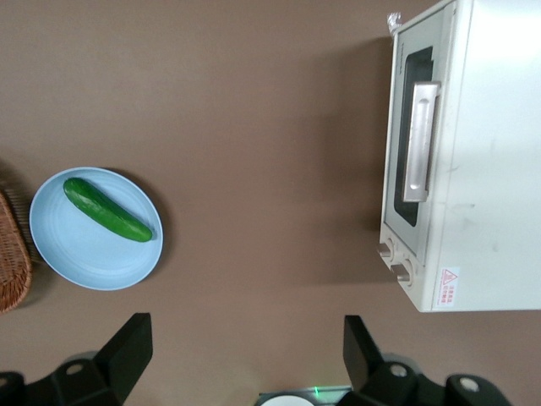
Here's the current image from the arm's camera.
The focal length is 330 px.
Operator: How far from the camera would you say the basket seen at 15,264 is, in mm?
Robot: Around 577 mm.
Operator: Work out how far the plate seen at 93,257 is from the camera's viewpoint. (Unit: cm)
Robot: Maybe 59.0 cm.
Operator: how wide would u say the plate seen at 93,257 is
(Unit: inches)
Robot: I'd say 8.8 in.
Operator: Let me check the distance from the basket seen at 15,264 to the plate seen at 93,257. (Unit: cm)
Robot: It's about 13.4 cm.
